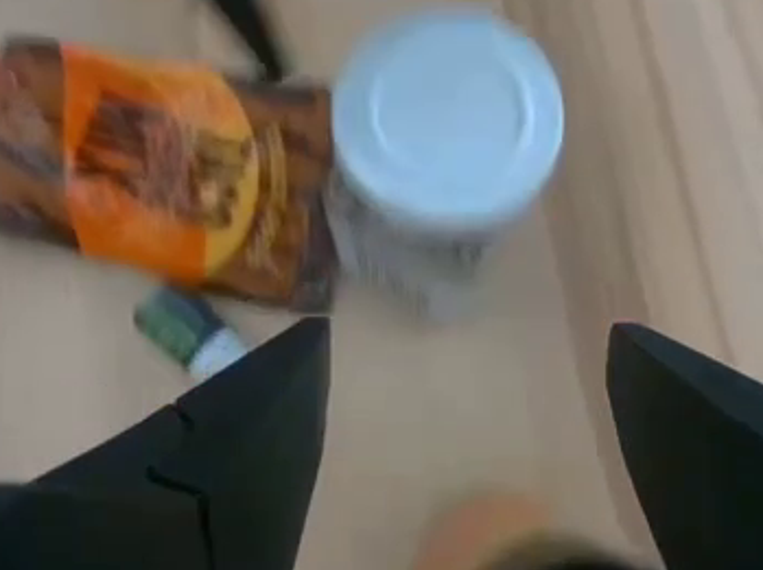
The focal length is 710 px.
If the white lid at (444, 156) were moved slightly rightward in the frame, would it get farther from the orange packet at (149, 175) in the image? Answer: yes
If the white lid at (444, 156) were nudged slightly leftward in the image, would it get farther sideways from the orange packet at (149, 175)? Answer: no
If the orange packet at (149, 175) were perfectly sharp in this shot, would any blur on the white lid at (444, 156) come from it being in front of the focus or behind the focus? Answer: in front of the focus
